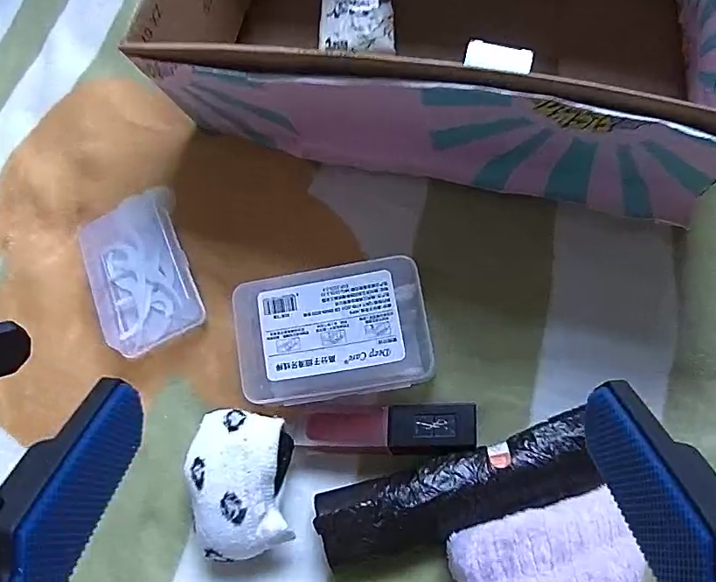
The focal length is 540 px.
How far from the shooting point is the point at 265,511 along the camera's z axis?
8.35 inches

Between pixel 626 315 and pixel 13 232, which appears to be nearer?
pixel 626 315

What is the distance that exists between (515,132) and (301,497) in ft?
0.635

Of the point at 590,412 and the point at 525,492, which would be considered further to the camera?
the point at 525,492

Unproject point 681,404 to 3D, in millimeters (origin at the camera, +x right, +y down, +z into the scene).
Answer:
(160, 61, 229)

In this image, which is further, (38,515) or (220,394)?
(220,394)

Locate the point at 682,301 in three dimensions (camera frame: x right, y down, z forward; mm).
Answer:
(169, 9, 244)

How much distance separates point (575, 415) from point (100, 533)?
0.768 ft

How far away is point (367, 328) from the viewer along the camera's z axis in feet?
0.769

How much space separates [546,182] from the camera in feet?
0.857

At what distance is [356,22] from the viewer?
0.298m

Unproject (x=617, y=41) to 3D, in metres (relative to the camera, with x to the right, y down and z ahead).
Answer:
(0.164, -0.152, 0.280)

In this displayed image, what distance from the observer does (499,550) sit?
188 millimetres

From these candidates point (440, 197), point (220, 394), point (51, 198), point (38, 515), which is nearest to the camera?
point (38, 515)

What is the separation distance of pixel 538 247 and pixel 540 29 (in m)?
0.145

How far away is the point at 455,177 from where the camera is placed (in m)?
0.280

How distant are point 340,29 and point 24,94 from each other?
25.9cm

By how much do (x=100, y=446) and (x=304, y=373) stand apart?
5.52 inches

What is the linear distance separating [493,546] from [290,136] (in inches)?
9.09

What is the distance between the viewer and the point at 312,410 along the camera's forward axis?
246 millimetres

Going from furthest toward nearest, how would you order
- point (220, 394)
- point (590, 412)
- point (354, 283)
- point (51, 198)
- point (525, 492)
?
point (51, 198)
point (220, 394)
point (354, 283)
point (525, 492)
point (590, 412)

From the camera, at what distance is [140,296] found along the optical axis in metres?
0.277

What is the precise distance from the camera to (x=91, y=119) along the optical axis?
330 millimetres
